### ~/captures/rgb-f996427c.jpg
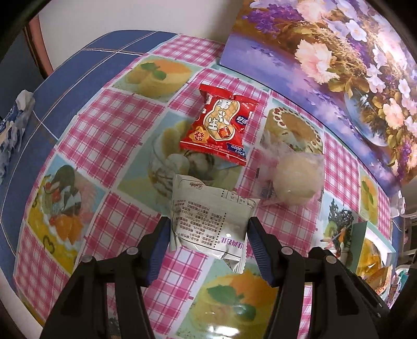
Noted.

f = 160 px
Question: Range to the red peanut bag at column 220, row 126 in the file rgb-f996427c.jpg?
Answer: Around 15.2 centimeters.

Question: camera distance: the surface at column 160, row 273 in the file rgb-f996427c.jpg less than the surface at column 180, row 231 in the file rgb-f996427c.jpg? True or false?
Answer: False.

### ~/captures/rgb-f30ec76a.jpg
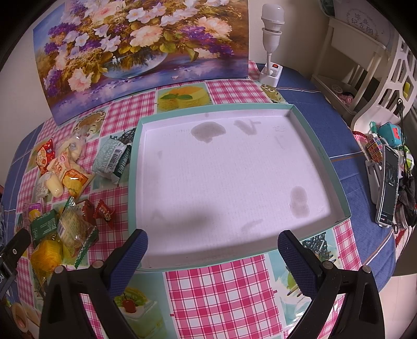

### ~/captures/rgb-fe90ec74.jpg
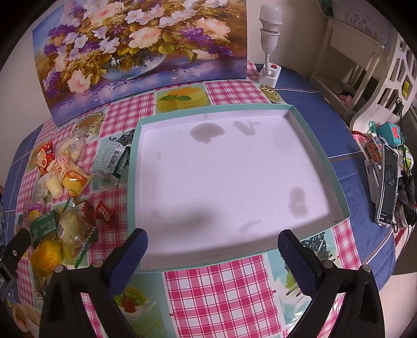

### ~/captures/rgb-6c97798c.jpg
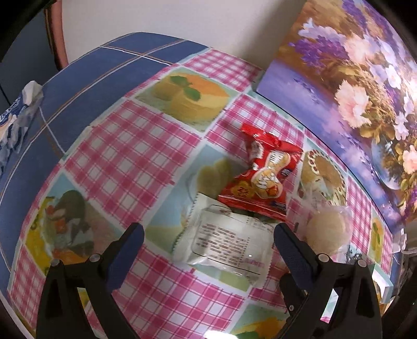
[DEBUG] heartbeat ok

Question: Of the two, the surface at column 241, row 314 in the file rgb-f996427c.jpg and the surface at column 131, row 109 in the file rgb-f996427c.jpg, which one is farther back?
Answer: The surface at column 131, row 109 in the file rgb-f996427c.jpg.

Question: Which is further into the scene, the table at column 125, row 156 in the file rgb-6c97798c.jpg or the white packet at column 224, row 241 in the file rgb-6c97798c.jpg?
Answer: The table.

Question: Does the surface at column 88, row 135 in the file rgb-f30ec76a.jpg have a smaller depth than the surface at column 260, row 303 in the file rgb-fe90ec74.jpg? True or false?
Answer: False.

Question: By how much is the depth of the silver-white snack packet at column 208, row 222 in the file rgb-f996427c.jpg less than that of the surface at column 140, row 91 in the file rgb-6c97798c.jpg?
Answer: 8.1 centimeters.

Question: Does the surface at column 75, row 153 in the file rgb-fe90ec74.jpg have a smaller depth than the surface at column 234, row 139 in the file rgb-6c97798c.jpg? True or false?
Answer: False.

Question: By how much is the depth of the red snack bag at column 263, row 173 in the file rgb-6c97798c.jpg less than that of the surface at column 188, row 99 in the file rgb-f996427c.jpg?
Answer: 7.5 centimeters.

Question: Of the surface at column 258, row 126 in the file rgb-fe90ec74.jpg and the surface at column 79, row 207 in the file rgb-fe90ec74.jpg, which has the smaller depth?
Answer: The surface at column 79, row 207 in the file rgb-fe90ec74.jpg.

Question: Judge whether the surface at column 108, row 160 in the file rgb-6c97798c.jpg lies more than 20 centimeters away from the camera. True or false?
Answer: False.

